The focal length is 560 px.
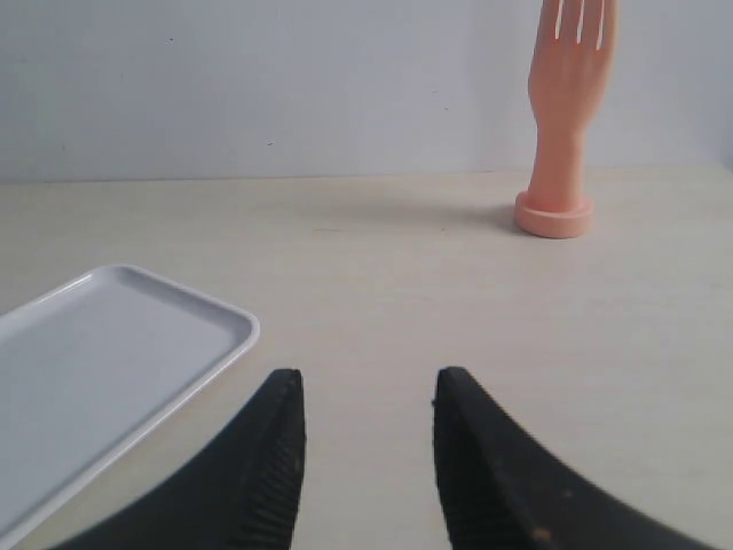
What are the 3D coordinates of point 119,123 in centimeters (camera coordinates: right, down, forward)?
(-29.1, -15.3, 67.5)

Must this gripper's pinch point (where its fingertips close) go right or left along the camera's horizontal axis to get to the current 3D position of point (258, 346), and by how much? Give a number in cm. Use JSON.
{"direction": "left", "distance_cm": 8.1}

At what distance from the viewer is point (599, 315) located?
1.446 ft

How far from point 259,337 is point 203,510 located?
36.7 cm

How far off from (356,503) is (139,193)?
1.639ft

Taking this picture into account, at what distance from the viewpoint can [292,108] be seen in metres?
0.663

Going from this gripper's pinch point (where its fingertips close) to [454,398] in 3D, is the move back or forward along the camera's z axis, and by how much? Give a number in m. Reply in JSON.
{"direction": "back", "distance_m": 0.019}

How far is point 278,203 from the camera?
640 mm

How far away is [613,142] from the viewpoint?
26.67 inches

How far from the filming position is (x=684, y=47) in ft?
2.017

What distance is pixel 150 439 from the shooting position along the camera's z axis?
347 mm

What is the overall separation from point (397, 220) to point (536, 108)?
175mm

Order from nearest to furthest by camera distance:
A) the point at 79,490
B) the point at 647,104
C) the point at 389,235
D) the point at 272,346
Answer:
the point at 79,490 < the point at 272,346 < the point at 389,235 < the point at 647,104

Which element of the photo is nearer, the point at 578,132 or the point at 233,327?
the point at 233,327

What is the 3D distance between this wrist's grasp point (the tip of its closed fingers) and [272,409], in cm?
3.0

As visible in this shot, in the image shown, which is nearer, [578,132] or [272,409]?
[272,409]

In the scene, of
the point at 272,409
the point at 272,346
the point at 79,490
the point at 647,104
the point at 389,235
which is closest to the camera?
the point at 272,409

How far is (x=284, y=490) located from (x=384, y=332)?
336 mm

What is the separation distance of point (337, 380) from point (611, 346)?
19.9cm

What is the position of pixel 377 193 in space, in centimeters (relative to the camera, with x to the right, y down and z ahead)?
(1.5, -6.9, 65.7)

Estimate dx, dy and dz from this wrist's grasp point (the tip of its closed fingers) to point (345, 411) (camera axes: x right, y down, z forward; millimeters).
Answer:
(-14, 69, 242)

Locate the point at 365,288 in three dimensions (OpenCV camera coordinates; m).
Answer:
(0.001, 0.031, 0.485)

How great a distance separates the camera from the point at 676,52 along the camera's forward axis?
618mm

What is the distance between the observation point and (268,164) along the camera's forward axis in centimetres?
70.4

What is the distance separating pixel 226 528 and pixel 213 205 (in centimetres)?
60.1

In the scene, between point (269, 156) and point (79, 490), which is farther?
point (269, 156)

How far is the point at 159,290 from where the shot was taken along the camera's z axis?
48.5 centimetres
